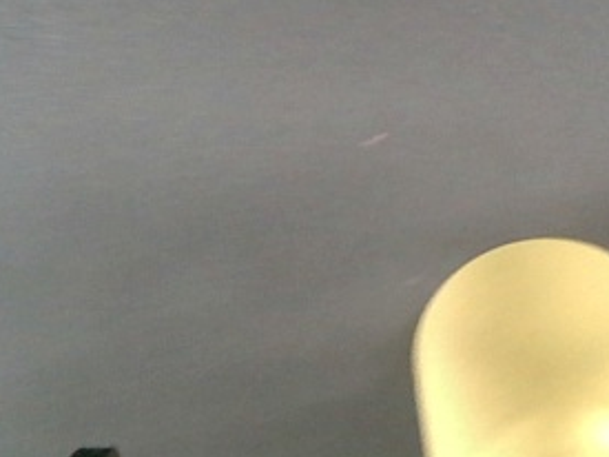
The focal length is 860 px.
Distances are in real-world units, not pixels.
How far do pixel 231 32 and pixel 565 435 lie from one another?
0.136 m

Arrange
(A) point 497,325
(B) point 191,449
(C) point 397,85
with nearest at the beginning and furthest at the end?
(A) point 497,325
(C) point 397,85
(B) point 191,449

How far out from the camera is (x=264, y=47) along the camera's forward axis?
235mm

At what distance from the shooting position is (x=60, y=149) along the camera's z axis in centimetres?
25.2

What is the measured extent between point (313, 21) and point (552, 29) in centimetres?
6.5

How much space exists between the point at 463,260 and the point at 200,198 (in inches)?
3.06

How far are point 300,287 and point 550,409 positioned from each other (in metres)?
0.097

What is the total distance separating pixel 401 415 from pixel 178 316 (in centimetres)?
7.4

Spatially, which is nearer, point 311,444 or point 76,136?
point 76,136

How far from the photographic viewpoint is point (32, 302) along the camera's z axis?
268 millimetres

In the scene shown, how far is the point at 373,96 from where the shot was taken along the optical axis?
235 millimetres

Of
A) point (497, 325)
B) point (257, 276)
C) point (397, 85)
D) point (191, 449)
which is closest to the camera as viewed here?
point (497, 325)

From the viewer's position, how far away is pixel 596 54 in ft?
0.732

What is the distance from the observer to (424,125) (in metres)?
0.236

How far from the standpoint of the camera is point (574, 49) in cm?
22.3

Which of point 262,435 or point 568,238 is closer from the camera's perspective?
point 568,238

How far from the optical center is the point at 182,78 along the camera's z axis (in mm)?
241

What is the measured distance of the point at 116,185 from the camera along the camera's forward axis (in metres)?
0.253

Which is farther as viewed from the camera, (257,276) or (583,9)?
(257,276)

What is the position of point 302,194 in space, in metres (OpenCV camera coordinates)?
(0.000, -0.010, 0.246)

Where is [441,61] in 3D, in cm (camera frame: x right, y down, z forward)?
(3.8, -4.6, 23.0)

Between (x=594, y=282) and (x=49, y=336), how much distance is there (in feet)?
0.528

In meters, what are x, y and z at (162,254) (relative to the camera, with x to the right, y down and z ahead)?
(-0.041, 0.007, 0.258)
